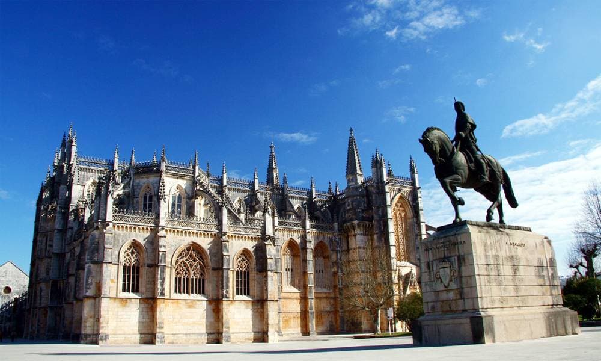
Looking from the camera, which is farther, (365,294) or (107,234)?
(365,294)

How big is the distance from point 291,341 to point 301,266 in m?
13.0

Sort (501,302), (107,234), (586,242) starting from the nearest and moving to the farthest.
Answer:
(501,302) → (107,234) → (586,242)

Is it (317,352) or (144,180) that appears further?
(144,180)

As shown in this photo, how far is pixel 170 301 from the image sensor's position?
35375mm

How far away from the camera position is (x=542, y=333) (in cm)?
1558

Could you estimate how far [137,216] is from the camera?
35594 millimetres

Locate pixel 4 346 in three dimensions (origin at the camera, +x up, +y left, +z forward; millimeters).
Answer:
(-10348, 18499, 31312)

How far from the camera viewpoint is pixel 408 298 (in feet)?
143

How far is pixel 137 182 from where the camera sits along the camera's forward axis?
45344 millimetres

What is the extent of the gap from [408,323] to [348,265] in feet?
33.5

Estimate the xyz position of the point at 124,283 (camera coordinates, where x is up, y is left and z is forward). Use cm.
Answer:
(-704, 1207, 3441)

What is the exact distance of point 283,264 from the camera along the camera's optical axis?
4822 cm

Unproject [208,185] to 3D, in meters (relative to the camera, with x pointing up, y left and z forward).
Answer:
(-0.49, 8.87, 48.16)

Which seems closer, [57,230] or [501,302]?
[501,302]

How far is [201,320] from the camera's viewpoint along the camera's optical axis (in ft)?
119

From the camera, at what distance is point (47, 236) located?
49.8m

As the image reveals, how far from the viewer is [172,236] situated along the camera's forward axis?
36.8m

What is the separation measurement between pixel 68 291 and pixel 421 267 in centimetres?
3440

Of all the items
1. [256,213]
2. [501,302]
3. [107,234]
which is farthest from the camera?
[256,213]

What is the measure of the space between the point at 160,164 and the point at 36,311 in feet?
60.5

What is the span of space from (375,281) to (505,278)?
107 feet

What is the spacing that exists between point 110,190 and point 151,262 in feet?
19.0
